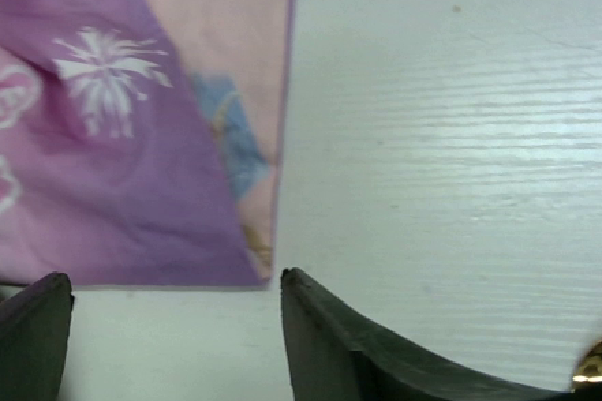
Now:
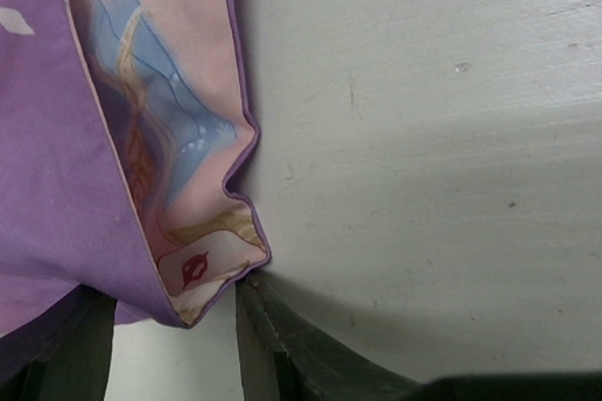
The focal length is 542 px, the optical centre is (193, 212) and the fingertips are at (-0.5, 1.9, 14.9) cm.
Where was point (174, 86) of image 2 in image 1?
[242, 135]
